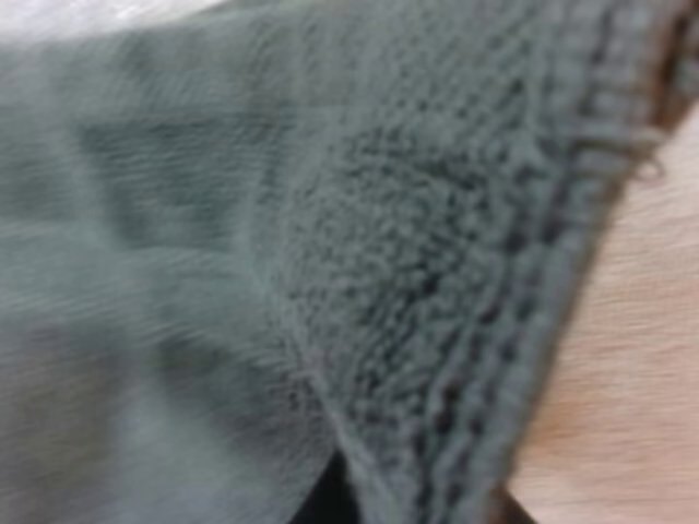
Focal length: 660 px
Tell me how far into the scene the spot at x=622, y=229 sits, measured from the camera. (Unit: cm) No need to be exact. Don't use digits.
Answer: twenty-one centimetres
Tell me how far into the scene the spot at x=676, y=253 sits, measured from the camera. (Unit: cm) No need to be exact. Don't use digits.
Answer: twenty-one centimetres
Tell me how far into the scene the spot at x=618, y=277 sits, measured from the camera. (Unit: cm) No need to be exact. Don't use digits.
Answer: twenty-one centimetres
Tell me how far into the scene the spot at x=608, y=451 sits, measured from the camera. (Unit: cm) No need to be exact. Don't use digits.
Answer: twenty-one centimetres
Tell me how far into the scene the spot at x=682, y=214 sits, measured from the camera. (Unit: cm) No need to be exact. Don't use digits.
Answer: twenty-one centimetres
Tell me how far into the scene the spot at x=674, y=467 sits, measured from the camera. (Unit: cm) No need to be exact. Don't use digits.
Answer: twenty-two centimetres
